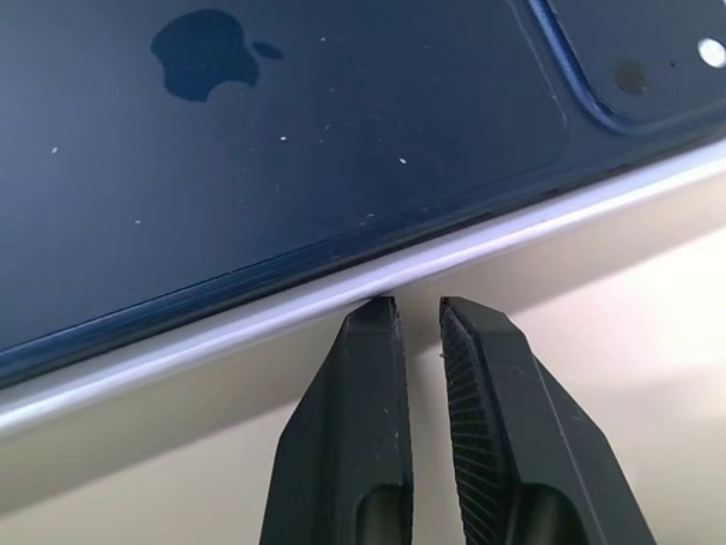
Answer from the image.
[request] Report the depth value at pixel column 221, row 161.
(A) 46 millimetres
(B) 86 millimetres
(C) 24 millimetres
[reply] B
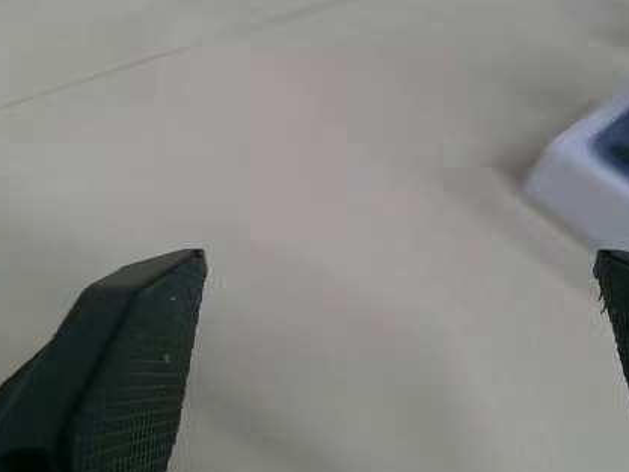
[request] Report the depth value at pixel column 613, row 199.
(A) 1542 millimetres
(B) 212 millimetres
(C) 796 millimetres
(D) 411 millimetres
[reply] B
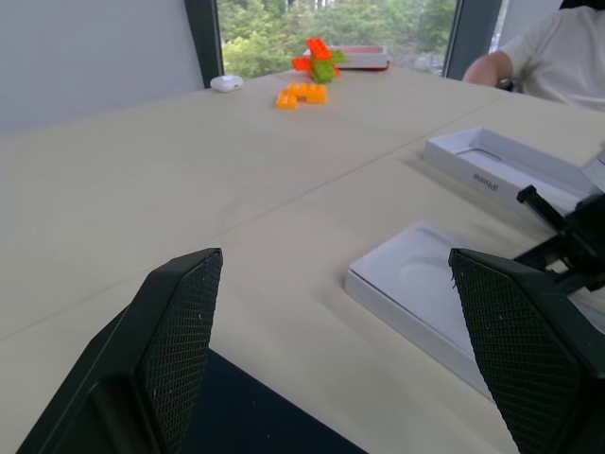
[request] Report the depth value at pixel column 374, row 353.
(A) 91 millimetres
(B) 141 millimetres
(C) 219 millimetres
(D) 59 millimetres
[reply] C
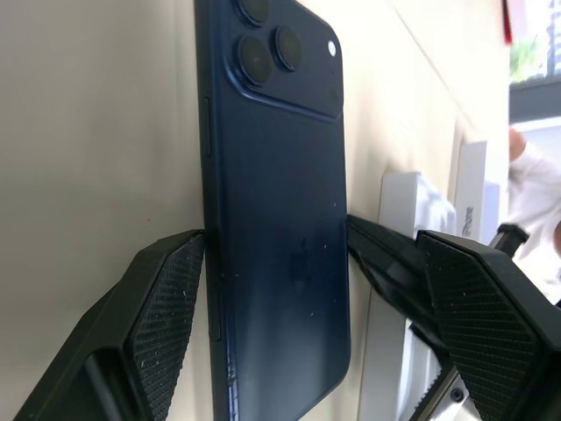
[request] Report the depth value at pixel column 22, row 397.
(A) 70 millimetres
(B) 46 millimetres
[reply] A
